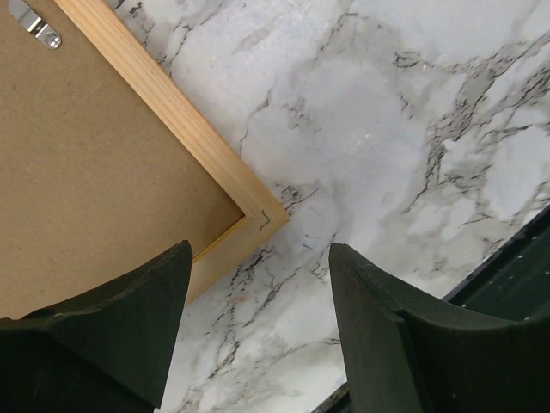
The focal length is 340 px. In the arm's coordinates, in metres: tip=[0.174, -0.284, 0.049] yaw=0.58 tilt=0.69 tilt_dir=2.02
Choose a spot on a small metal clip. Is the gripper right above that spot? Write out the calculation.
Small metal clip: pixel (34, 24)
Where the gripper would land: (260, 242)
Gap right in the picture ~ -0.095 m
Gap up in the picture ~ 0.097 m
Picture right, in the arm's axes = (cos(yaw), sin(yaw)) = (cos(0.58), sin(0.58)) = (0.836, 0.548)
Picture up, in the arm's axes = (-sin(yaw), cos(yaw)) = (-0.548, 0.836)
Move = gap right * picture right + gap up * picture up = -0.095 * (0.836, 0.548) + 0.097 * (-0.548, 0.836) = (-0.133, 0.029) m
Target = tip + move = (0.174, -0.284) + (-0.133, 0.029) = (0.041, -0.255) m
Distance to move = sqrt((-0.133)**2 + 0.029**2) = 0.136 m
Lined up (within 0.02 m)? 0.136 >= 0.02, so no
